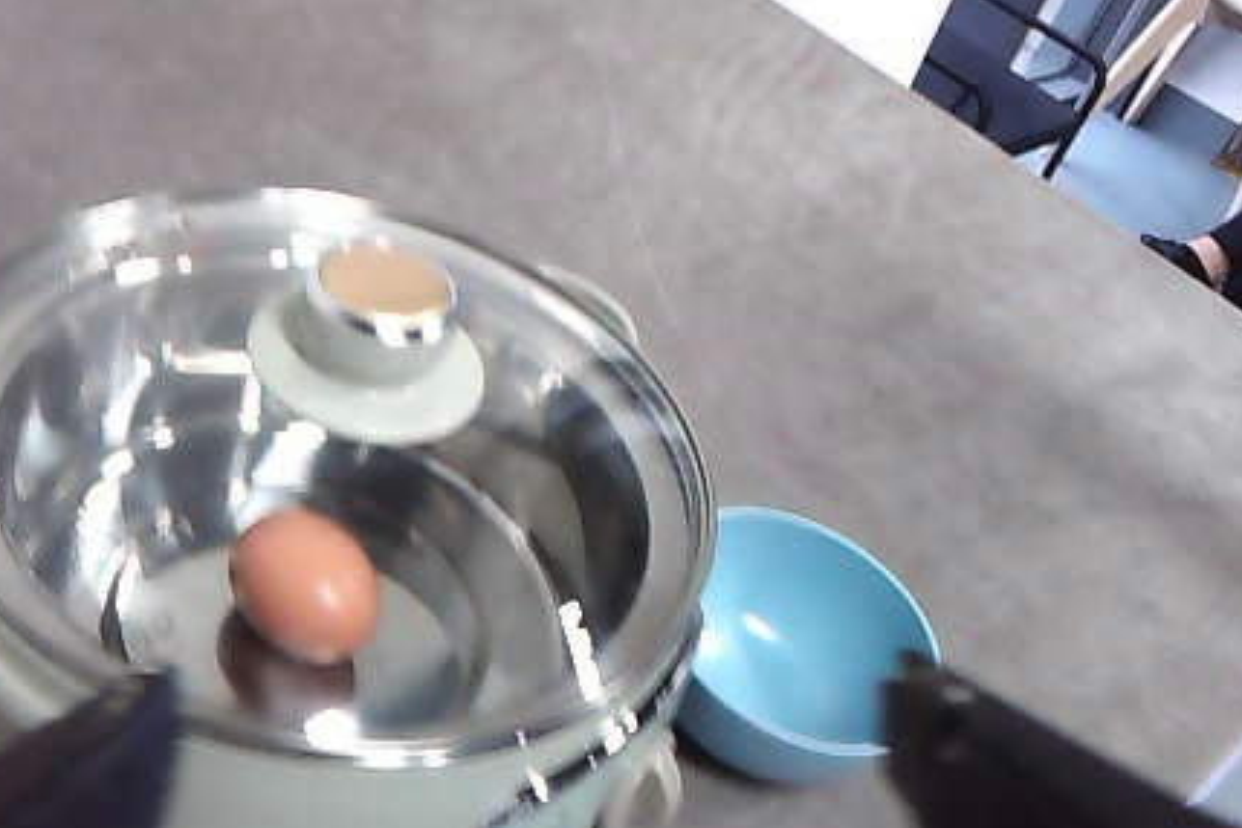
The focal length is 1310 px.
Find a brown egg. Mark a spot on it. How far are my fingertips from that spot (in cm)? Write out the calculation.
Where the fingertips would meet: pixel (536, 699), depth ≈ 13.3 cm
Brown egg: pixel (305, 583), depth ≈ 42.4 cm
Forward = object depth - fingertip depth = 42.4 - 13.3 = 29.1 cm
Right of the fingertips ≈ -7.5 cm
Down from the fingertips ≈ 2.2 cm
Straight-line distance = √(forward² + right² + down²) = √(29.1² + (-7.5)² + 2.2²) = 30.1 cm
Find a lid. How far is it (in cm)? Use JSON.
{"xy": [189, 366], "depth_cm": 45.7}
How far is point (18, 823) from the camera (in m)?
0.10
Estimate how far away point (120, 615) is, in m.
0.45
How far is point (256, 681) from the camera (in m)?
0.45
